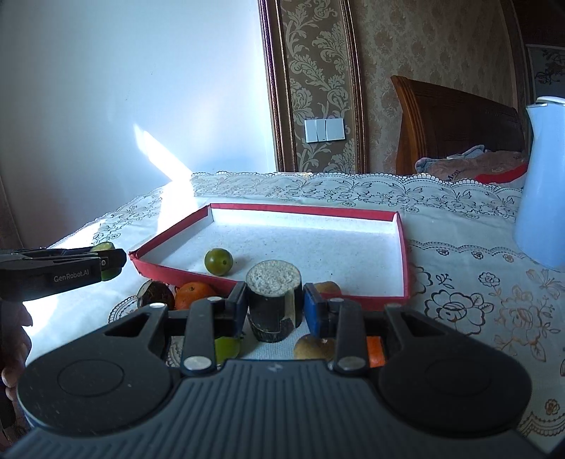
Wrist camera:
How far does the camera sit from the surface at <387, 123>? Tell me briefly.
The distance from the camera to the surface at <387, 123> is 112.2 cm.
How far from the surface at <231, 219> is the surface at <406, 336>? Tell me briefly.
Measured point to point, the surface at <406, 336> and the surface at <231, 219> are 40.4 cm apart.
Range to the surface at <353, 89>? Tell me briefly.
Along the camera's viewing axis, the surface at <353, 89> is 96.2 cm out.
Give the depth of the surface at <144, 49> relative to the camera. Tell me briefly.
The surface at <144, 49> sits 73.4 cm from the camera.
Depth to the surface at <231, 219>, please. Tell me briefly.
From where the picture was taken, the surface at <231, 219> is about 44.9 cm away.
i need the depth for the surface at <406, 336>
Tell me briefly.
Looking through the camera, the surface at <406, 336> is about 6.3 cm away.
